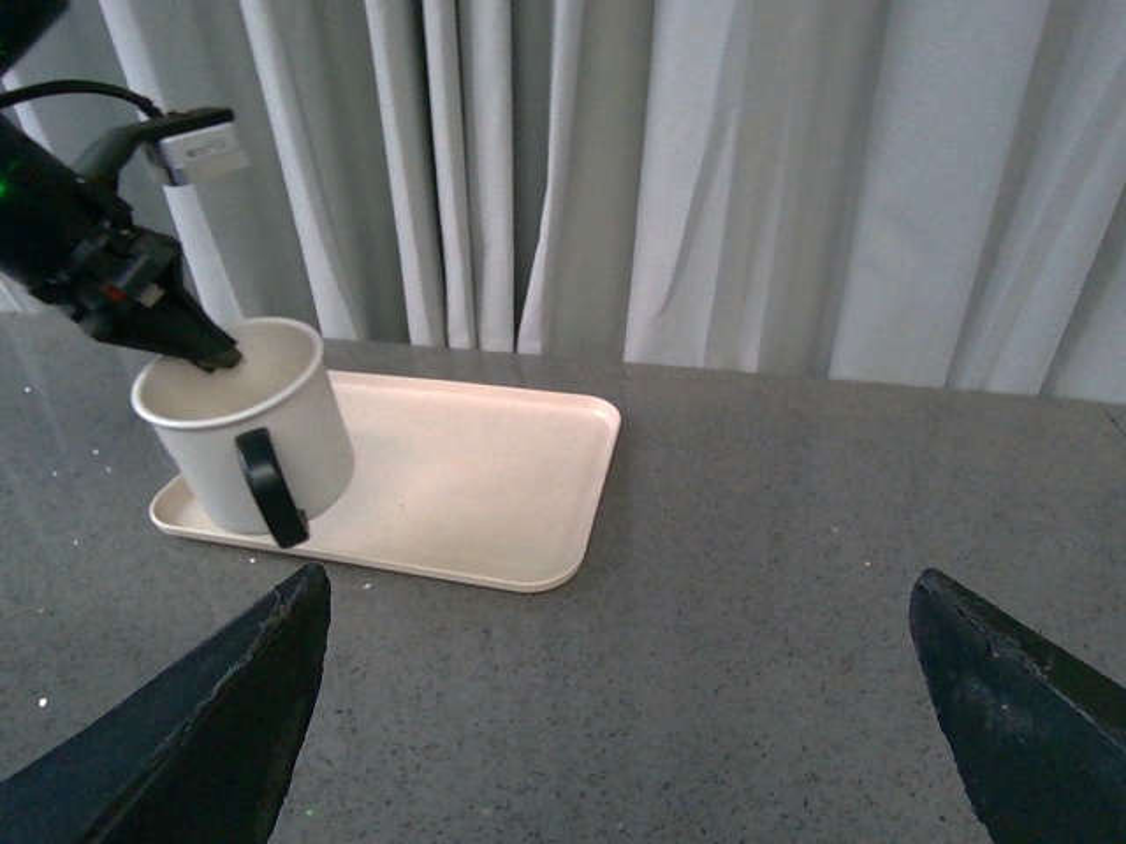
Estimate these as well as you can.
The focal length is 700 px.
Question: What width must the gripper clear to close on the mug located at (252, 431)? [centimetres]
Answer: 9 cm

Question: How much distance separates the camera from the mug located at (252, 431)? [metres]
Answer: Estimated at 0.36 m.

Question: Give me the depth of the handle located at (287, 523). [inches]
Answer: The depth is 14 in.

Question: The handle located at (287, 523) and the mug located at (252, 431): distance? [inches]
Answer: Around 2 in.

